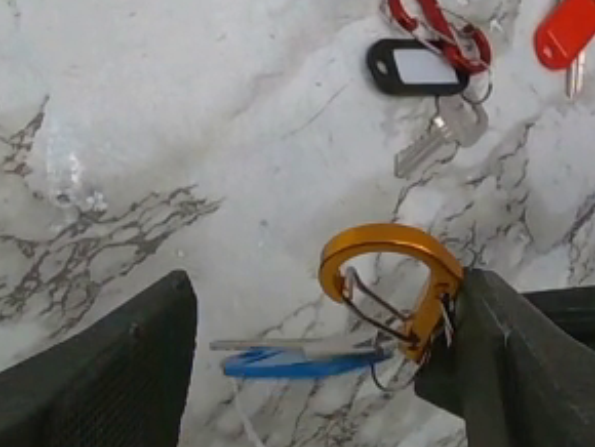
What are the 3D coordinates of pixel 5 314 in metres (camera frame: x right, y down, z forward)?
(-0.075, 0.023, 0.215)

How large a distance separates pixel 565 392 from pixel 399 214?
0.202 metres

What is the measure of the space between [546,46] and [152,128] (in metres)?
0.186

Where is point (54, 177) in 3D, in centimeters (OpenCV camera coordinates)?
(-6.6, -1.3, 22.5)

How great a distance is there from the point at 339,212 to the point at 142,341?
6.53 inches

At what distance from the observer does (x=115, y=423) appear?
101mm

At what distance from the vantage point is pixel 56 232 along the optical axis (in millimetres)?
224

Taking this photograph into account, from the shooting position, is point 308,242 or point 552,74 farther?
point 552,74

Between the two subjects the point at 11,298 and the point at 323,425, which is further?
the point at 323,425

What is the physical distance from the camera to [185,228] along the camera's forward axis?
0.243 m

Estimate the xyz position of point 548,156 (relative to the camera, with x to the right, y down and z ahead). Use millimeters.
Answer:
(107, -28, 333)

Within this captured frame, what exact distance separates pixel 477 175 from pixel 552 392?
0.230 m

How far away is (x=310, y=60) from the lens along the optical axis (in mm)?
274

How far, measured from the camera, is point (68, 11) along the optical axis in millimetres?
232

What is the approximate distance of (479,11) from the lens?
32.1cm

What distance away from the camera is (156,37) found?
0.245 metres

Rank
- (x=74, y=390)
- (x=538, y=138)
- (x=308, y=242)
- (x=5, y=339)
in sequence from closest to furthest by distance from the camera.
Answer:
(x=74, y=390)
(x=5, y=339)
(x=308, y=242)
(x=538, y=138)

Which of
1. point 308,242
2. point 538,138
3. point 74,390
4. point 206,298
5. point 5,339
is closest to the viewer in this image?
point 74,390

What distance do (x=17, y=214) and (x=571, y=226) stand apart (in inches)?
8.82

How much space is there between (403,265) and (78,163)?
0.118 meters

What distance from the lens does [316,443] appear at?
0.259 m

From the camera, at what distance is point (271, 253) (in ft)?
0.846

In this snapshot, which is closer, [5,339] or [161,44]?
[5,339]
